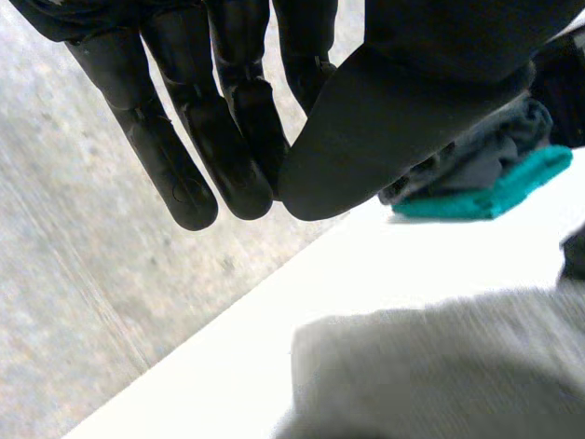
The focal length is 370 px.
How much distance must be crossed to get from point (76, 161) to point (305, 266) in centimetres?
42.6

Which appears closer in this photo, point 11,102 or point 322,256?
point 11,102

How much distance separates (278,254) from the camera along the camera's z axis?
2.511 ft

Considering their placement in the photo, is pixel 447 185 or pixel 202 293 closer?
pixel 447 185

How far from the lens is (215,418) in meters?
0.384

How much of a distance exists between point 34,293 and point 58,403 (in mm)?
164

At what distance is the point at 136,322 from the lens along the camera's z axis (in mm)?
595

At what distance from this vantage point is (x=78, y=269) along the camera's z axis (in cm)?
55.6

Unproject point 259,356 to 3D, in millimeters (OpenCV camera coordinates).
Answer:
(-42, 173, 459)

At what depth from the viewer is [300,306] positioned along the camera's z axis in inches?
21.19

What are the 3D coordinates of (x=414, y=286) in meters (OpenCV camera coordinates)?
(0.146, 0.080, 0.435)

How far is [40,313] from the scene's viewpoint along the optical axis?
1.716 feet

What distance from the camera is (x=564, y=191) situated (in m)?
0.474

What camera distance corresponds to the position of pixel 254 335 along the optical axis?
1.720 feet

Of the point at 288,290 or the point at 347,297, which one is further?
the point at 288,290

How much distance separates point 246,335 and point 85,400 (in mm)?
264

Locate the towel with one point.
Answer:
(440,368)

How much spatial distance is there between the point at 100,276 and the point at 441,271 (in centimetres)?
50.1
